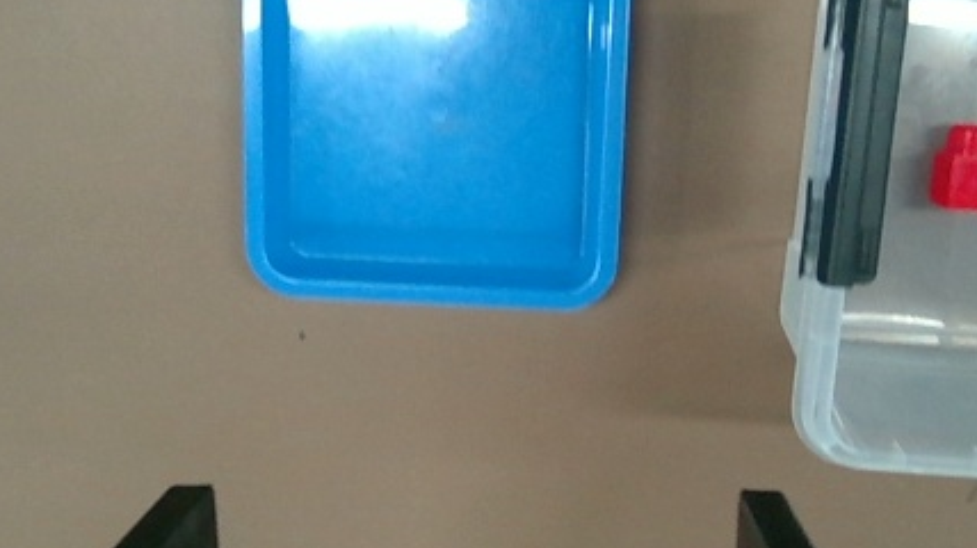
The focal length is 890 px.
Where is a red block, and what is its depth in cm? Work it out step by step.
Position in the image: (964, 174)
Edges: (961, 208), (969, 124)
Span in pixels = √((969 − 961)² + (208 − 124)²) = 84 px
Physical span ≈ 5.7 cm
Distance = focal length × physical span / span in pixels = 890 × 5.7 / 84 = 60.4 cm
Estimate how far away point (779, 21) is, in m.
0.617
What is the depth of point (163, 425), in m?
0.687
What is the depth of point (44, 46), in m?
0.644
